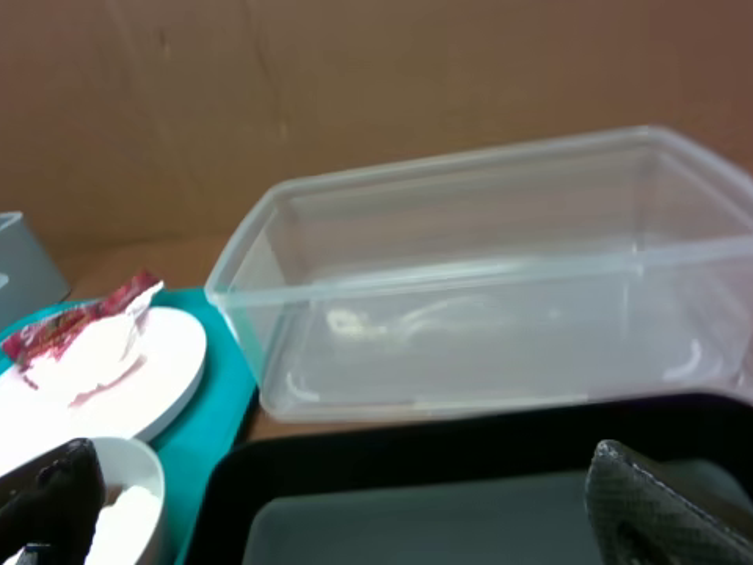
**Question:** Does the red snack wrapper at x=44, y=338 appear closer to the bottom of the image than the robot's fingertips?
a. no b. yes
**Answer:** a.

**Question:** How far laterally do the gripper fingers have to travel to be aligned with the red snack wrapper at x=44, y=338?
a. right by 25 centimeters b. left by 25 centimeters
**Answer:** b.

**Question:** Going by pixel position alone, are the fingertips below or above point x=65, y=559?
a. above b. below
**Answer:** a.

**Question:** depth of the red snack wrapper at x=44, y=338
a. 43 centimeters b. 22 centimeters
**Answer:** a.

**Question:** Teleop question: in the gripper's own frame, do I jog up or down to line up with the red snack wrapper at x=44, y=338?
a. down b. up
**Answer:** a.

